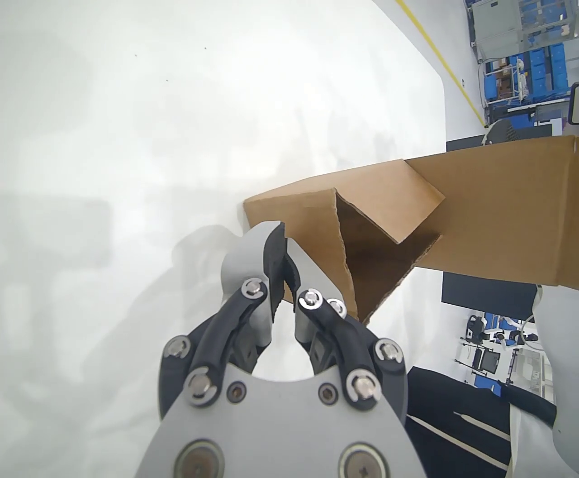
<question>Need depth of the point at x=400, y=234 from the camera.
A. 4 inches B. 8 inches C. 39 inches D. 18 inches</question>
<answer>A.</answer>
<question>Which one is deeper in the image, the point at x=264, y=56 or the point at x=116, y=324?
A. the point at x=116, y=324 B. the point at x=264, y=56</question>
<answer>B.</answer>
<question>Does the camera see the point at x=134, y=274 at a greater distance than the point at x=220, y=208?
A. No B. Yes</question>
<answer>A.</answer>
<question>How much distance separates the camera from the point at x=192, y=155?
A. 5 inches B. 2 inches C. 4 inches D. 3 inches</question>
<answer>A.</answer>
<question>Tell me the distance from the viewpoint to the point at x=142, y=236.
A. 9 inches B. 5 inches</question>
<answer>B.</answer>
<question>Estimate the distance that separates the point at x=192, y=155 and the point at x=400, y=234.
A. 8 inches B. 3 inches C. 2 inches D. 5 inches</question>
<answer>D.</answer>
